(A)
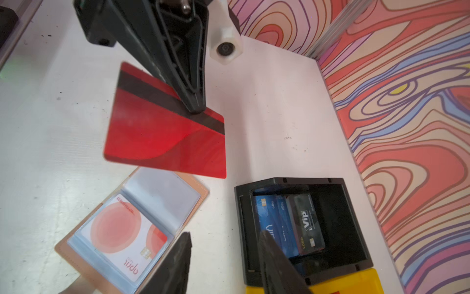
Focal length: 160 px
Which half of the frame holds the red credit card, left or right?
Left.
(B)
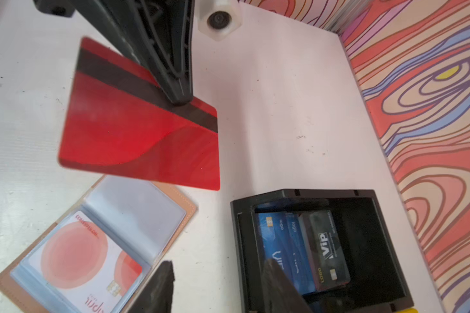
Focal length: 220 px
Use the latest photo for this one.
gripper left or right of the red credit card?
Right.
